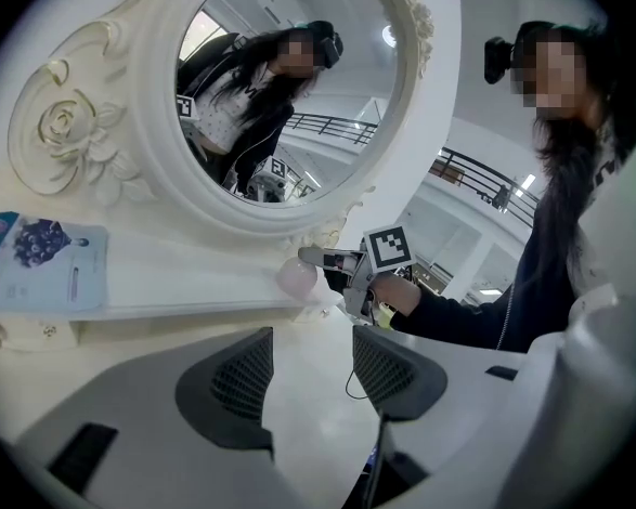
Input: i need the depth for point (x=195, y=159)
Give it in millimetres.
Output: 153mm
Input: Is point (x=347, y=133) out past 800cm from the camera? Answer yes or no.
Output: no
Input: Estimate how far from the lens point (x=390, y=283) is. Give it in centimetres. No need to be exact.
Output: 25cm
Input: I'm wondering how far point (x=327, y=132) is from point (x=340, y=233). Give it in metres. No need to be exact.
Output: 4.59m
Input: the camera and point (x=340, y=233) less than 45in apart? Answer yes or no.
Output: yes
